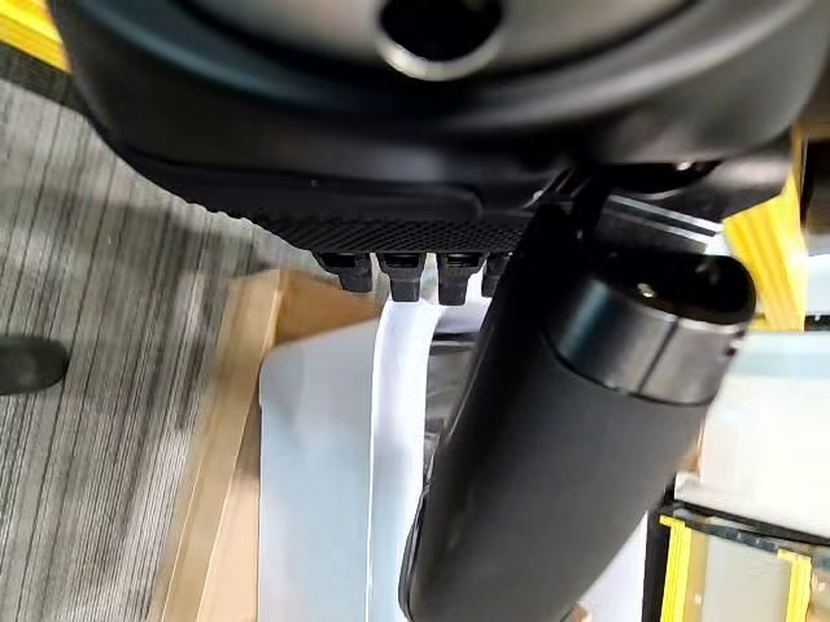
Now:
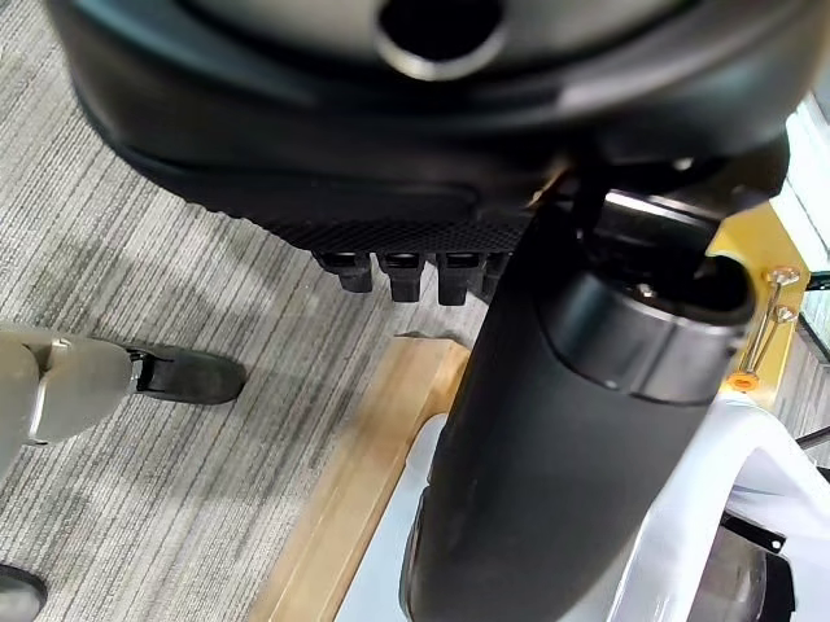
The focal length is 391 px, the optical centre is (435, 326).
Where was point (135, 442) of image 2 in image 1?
out of view
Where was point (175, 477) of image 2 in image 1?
[20, 475]
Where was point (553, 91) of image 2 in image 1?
on the gripper
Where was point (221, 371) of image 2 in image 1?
[32, 353]
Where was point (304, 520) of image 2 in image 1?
[186, 478]
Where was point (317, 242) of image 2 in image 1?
on the gripper
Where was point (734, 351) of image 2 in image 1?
on the gripper
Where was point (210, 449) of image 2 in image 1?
[51, 437]
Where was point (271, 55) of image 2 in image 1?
on the gripper
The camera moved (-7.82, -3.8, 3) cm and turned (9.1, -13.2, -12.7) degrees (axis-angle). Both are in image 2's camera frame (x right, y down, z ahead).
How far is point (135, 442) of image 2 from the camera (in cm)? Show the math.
Same point in image 1: out of view, so can't triangulate
Depth by eye ≈ 46.6 cm
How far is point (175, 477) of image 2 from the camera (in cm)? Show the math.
Same point in image 1: (20, 475)
Lens distortion: too large to triangulate
Depth by eye ≈ 48.3 cm
